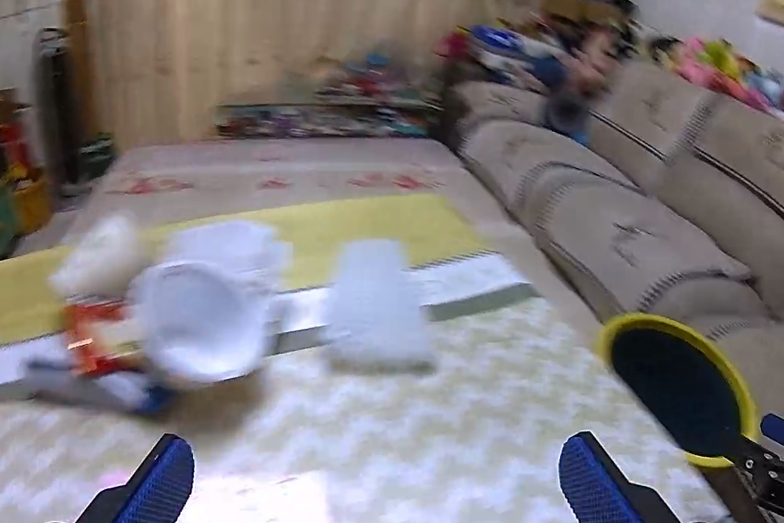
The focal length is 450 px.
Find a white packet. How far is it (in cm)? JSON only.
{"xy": [376, 310], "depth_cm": 35.7}
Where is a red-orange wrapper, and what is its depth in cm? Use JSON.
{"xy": [96, 336], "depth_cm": 28.0}
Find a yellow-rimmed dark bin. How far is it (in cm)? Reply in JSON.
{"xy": [674, 388], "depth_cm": 51.1}
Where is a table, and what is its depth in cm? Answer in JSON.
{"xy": [449, 421], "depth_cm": 30.6}
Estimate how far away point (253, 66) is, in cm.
242.9
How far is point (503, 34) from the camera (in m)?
1.958
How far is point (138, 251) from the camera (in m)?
0.336
